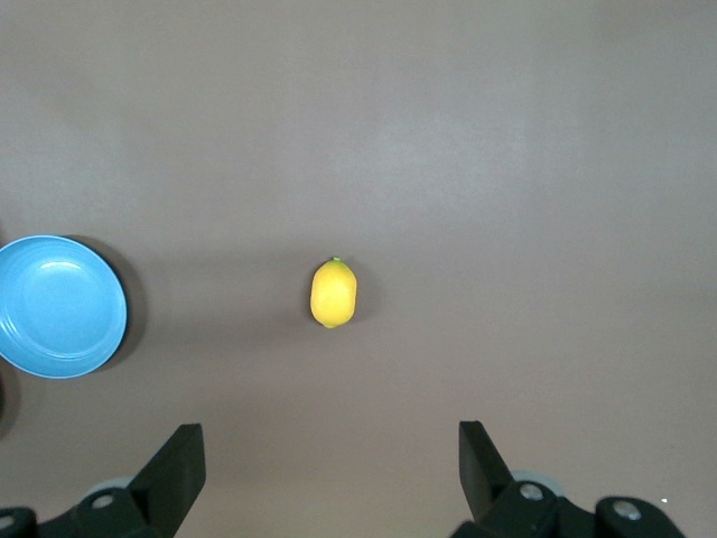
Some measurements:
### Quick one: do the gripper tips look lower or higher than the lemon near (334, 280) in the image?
lower

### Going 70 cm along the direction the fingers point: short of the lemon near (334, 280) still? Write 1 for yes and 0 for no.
0

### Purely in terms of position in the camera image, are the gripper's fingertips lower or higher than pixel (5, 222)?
lower

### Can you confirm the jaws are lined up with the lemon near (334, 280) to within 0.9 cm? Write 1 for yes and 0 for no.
0

